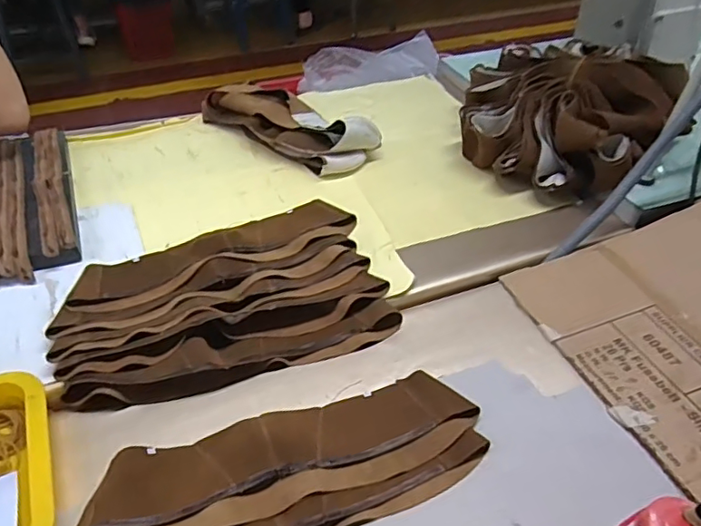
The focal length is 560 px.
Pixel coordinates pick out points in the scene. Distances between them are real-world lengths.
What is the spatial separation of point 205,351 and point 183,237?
212mm

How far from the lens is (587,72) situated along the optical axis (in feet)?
2.824

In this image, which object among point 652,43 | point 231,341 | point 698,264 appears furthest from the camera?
point 652,43

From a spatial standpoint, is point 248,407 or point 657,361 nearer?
point 248,407

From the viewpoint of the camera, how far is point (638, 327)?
2.124 ft

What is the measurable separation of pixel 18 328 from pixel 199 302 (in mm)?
206

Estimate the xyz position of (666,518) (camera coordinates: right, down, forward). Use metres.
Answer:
(0.202, 0.164, 0.361)

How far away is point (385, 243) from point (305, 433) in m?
0.307

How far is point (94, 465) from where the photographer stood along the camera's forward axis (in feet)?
1.577

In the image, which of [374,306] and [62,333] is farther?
[374,306]

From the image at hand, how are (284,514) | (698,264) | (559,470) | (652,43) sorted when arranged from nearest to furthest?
(284,514), (559,470), (698,264), (652,43)

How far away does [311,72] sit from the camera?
135.9cm

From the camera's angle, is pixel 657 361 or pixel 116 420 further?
pixel 657 361

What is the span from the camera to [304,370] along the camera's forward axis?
0.577 meters

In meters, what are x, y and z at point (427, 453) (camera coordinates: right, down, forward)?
(0.071, 0.177, 0.509)

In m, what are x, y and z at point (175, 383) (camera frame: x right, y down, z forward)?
(-0.173, 0.119, 0.532)

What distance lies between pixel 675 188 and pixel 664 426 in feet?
1.254

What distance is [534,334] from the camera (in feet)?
2.103

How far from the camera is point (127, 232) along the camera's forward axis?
71.7 cm

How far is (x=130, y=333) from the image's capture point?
0.560 metres

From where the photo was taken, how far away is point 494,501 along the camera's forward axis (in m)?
0.491

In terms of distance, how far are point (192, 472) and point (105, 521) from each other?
79mm

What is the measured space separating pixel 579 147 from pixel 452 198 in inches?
6.84
